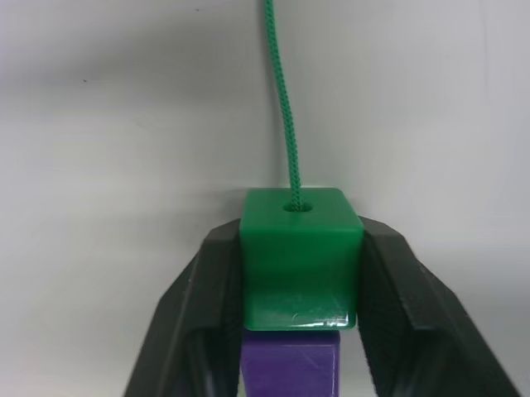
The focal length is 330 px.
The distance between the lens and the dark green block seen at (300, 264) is 76 millimetres.
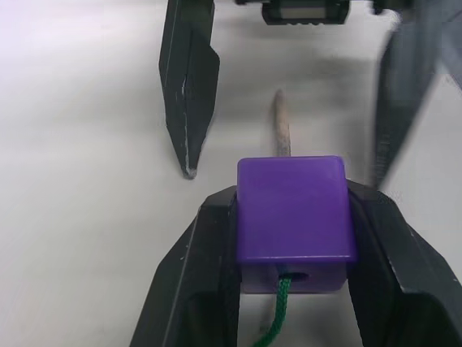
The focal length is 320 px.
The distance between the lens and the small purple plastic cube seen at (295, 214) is 78 millimetres.
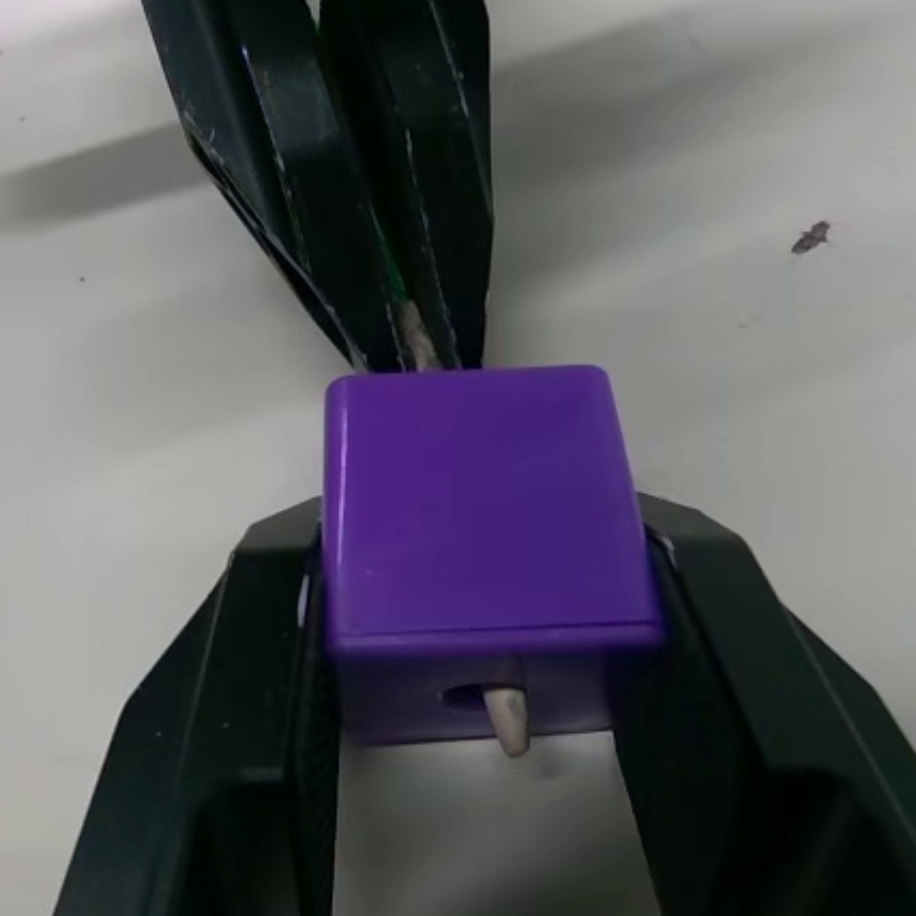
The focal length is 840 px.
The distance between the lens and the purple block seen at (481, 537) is 72 millimetres.
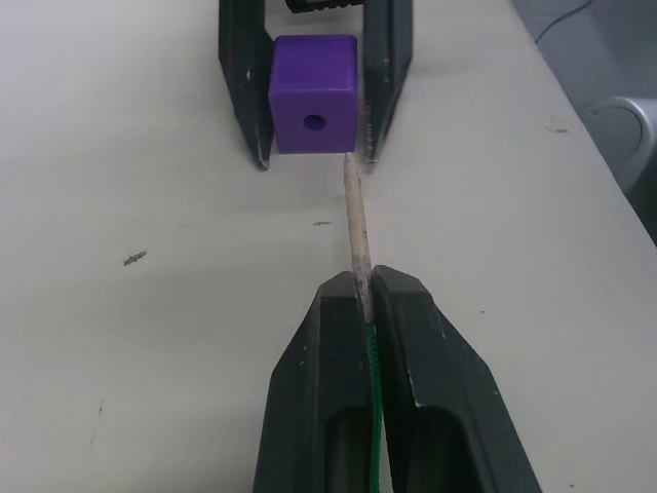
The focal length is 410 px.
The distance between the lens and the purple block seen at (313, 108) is 128 millimetres.
